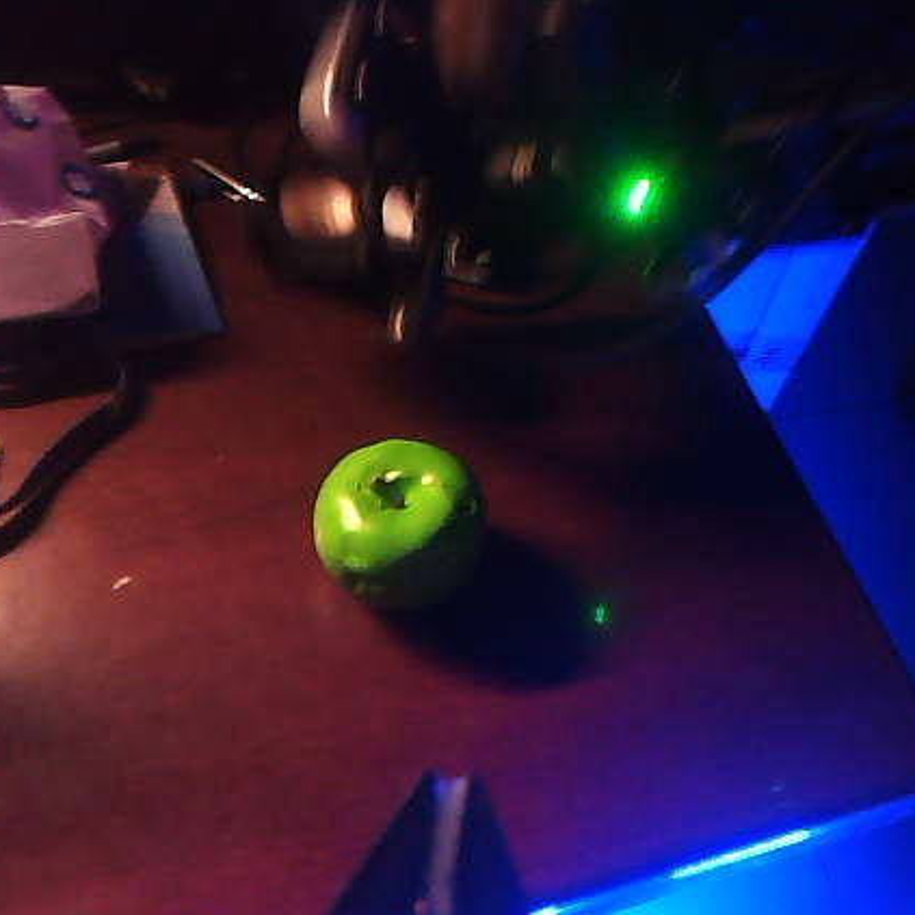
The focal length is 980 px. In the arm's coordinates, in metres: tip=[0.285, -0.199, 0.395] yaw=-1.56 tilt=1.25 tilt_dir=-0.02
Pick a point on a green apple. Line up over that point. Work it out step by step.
Green apple: at (399, 505)
Going straight down, the gripper lands: below the image
Offset right in the image ≈ -0.031 m
Offset up in the image ≈ 0.230 m
Image right, in the arm's axes = (cos(yaw), sin(yaw)) = (cos(-1.56), sin(-1.56)) = (0.011, -1.000)
Image up, in the arm's axes = (-sin(yaw), cos(yaw)) = (1.000, 0.011)
Move = offset right × image right + offset up × image up = -0.031 × (0.011, -1.000) + 0.230 × (1.000, 0.011) = (0.230, 0.034) m
Goal = tip + move = (0.285, -0.199) + (0.230, 0.034) = (0.515, -0.165) m
Length of the move = √(0.230² + 0.034²) = 0.232 m
Lined up before moving (within 0.02 m)? 0.232 ≥ 0.02, so no
